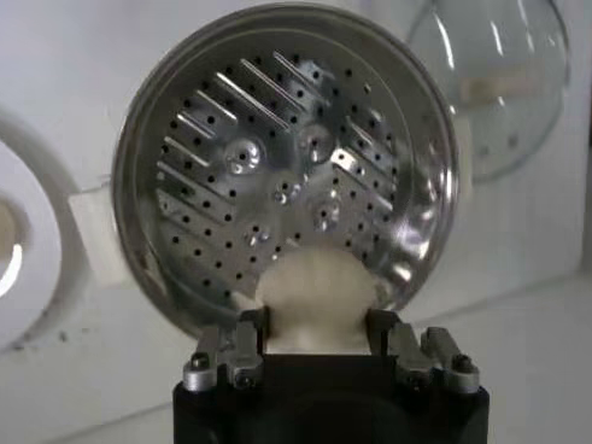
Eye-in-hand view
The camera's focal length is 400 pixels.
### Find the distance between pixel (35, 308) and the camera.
The depth is 0.50m.

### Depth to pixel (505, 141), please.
I'd estimate 0.60m.

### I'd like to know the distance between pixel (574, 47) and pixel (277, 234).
It's about 0.55m.

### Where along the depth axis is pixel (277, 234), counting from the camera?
Around 0.40m.

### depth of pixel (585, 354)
About 0.54m.

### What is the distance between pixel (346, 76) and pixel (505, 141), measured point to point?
About 0.35m apart.

